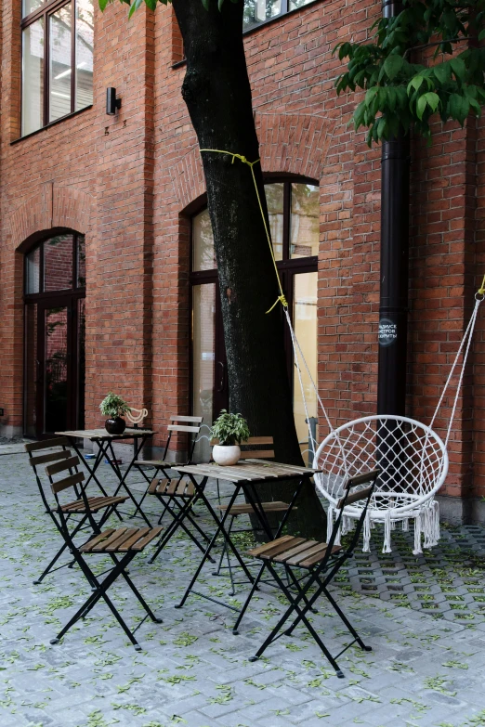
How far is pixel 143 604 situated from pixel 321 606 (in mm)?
957

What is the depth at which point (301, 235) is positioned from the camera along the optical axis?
25.3 feet

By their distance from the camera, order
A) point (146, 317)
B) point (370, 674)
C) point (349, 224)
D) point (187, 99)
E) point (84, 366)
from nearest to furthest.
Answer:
1. point (370, 674)
2. point (187, 99)
3. point (349, 224)
4. point (146, 317)
5. point (84, 366)

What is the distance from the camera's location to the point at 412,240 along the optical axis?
20.4 ft

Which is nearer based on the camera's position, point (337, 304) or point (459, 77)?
point (459, 77)

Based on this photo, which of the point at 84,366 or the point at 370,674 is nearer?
the point at 370,674

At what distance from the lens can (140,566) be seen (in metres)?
4.77

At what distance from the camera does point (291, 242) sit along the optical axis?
25.6 ft

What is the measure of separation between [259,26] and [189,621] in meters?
6.24

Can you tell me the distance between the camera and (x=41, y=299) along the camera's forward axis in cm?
1194

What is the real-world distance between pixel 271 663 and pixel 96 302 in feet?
24.5

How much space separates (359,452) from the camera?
6617mm

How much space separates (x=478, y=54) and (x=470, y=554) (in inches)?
127

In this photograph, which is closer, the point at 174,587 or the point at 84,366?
the point at 174,587

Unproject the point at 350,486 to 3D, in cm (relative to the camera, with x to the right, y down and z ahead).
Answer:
(48, 54, 328)

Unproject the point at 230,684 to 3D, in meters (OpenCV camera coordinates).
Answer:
(-0.05, 1.31, 3.03)

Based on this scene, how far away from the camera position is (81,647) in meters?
3.44

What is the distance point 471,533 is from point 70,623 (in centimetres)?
327

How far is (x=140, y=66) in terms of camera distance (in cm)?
925

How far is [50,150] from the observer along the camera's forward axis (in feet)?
36.8

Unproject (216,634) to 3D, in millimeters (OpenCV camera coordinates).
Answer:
(-128, 1314, 3607)

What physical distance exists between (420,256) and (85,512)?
349 centimetres

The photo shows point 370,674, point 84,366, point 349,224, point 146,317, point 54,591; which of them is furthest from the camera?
point 84,366
